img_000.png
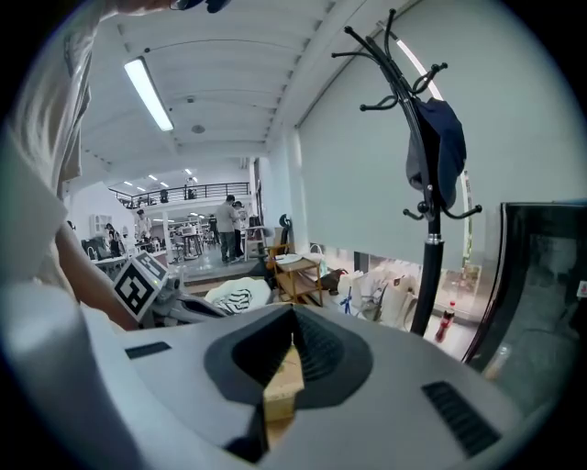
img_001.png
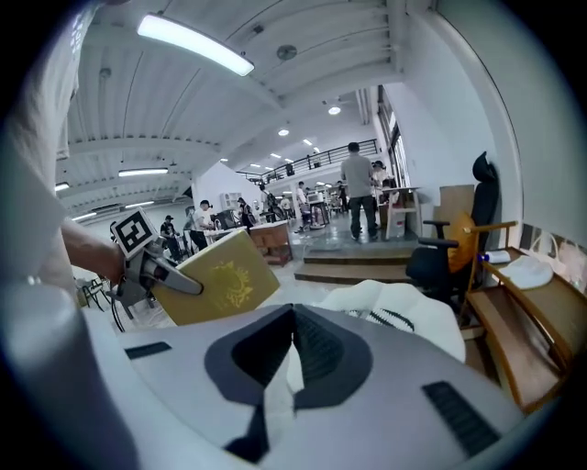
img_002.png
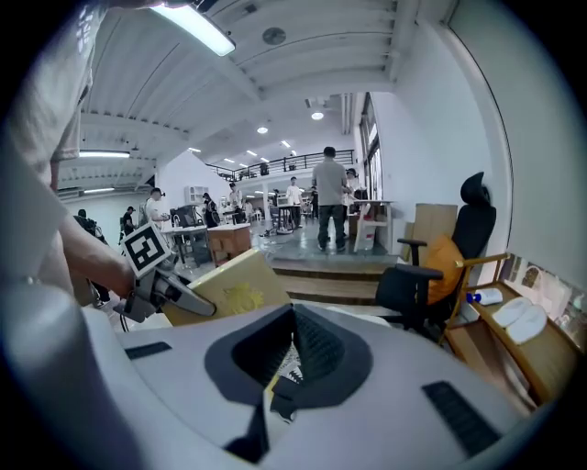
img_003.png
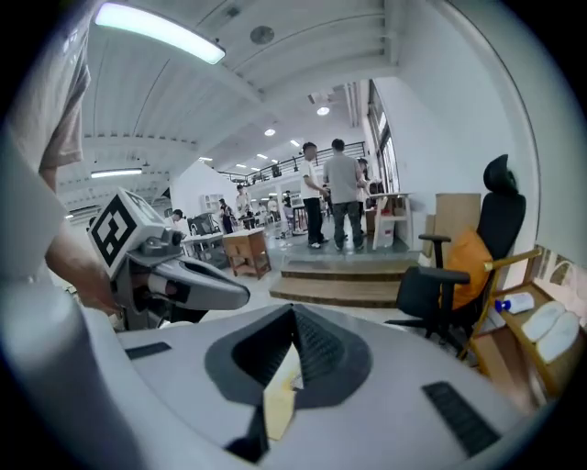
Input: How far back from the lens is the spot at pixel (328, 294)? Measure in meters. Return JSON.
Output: {"estimate_m": 1.368}
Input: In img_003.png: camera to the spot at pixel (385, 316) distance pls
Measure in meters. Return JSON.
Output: {"estimate_m": 1.001}
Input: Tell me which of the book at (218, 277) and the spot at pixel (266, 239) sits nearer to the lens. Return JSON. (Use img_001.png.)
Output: {"estimate": "book at (218, 277)"}
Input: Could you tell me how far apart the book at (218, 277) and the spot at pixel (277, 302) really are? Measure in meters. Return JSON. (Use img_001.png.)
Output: {"estimate_m": 1.395}
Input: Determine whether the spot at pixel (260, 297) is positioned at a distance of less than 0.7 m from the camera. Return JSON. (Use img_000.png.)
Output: {"estimate": false}
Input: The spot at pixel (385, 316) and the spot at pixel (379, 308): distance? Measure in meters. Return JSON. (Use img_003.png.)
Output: {"estimate_m": 0.105}
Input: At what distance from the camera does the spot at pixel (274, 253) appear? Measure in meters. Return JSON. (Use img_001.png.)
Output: {"estimate_m": 2.717}
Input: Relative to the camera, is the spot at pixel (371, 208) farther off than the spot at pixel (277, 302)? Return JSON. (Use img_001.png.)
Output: {"estimate": true}
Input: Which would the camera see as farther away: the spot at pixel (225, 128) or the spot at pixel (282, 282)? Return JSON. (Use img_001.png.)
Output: {"estimate": "spot at pixel (225, 128)"}
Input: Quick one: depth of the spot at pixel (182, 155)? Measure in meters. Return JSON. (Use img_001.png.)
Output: {"estimate_m": 2.501}
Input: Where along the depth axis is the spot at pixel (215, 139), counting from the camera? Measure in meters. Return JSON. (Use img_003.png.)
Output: {"estimate_m": 2.123}
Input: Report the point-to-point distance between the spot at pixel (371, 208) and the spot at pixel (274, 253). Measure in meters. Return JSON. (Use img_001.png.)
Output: {"estimate_m": 1.918}
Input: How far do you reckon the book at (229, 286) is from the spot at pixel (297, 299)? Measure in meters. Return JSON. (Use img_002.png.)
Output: {"estimate_m": 1.363}
